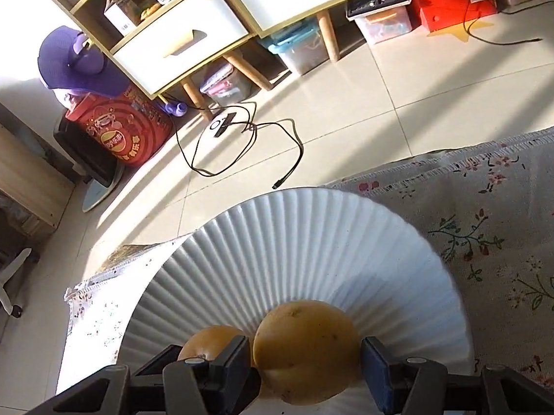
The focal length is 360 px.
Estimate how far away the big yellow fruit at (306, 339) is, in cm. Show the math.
Real size ≈ 4.2 cm
Endpoints: (306, 300), (306, 404)
Size in the image = 404 - 300 = 104 px
Distance from the camera = focal length * real size / size in the image = 360 * 4.2 / 104 = 14.5 cm
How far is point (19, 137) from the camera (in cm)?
128.4
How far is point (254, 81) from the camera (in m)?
0.984
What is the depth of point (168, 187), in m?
1.016
